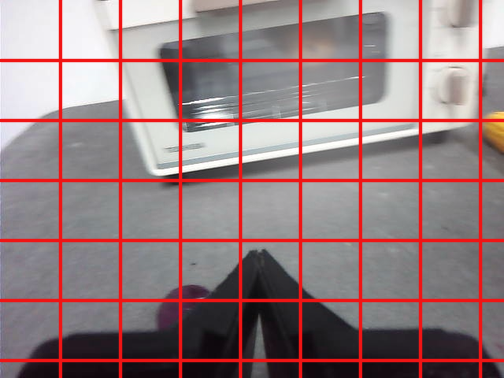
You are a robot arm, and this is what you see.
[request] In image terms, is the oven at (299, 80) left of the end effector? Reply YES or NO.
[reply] NO.
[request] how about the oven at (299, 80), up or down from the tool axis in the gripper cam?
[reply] up
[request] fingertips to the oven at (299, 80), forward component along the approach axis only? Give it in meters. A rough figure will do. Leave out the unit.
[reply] 0.27
